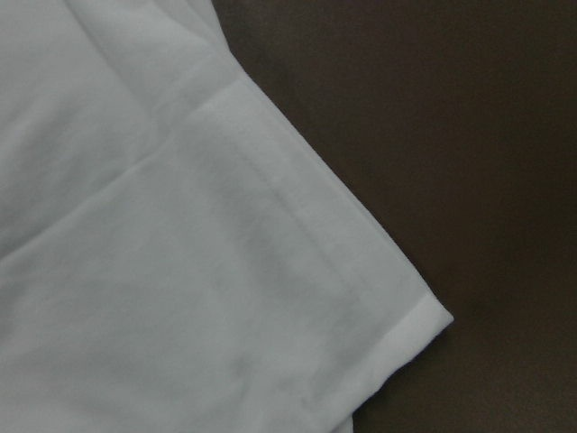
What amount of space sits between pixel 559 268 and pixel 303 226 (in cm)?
10.4

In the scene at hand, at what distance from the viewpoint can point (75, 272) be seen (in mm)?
161

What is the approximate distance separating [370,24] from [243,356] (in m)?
0.14

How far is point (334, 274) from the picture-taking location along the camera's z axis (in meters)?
0.16

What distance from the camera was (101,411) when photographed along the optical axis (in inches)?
6.27

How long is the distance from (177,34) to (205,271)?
0.304 ft

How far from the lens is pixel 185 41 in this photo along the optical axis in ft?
0.53

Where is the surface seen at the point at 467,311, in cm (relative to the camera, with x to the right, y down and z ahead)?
(7.0, 3.8, 16.4)

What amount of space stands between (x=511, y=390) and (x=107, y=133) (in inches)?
7.36

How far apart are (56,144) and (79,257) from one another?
45mm

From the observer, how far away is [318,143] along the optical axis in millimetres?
166

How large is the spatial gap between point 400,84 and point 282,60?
0.05 meters

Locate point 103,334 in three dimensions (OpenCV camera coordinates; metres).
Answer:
(-0.072, 0.046, 0.161)

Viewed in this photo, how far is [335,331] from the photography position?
0.16m

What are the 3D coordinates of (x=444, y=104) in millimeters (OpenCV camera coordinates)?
(62, -44, 167)

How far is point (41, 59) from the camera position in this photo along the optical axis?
6.34 inches

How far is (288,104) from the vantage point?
0.17 m

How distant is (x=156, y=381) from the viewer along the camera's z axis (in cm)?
16.1
